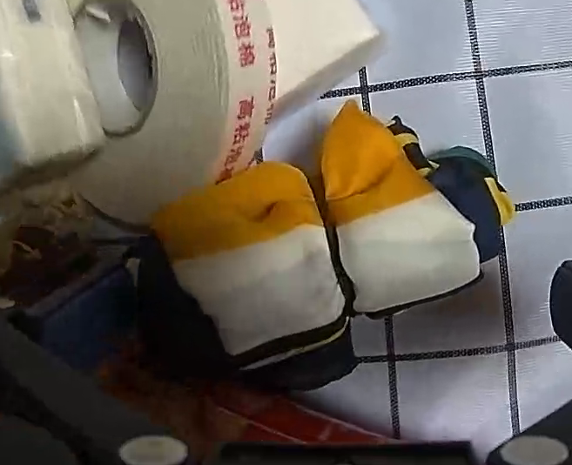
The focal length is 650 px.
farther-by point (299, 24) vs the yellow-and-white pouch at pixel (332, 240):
3.0 centimetres
